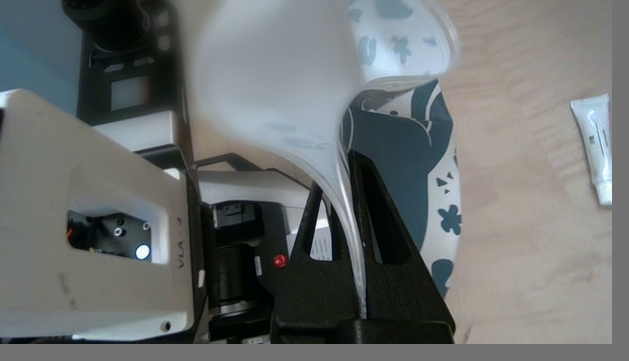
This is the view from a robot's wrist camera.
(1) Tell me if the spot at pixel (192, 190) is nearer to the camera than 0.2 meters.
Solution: no
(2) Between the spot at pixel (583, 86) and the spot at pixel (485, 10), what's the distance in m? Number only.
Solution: 0.090
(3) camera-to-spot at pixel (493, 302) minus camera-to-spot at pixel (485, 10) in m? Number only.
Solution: -0.066
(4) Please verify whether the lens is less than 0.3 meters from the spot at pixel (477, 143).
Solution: yes
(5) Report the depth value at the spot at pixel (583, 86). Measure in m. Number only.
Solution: 0.214
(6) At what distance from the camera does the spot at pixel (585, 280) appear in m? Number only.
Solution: 0.180
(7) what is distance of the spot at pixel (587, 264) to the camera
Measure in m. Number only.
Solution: 0.182
